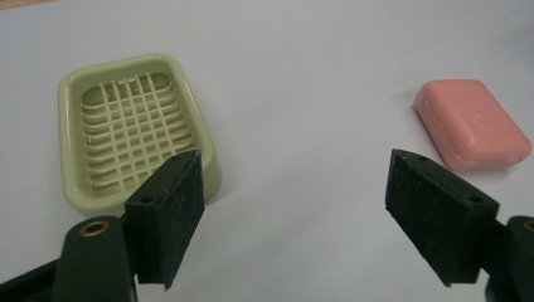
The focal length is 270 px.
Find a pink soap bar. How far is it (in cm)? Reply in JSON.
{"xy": [479, 139], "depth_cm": 19.2}
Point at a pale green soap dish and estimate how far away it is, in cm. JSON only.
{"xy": [132, 122], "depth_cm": 19.9}
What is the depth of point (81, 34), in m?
0.273
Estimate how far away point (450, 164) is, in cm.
20.3
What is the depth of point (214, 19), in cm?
30.1
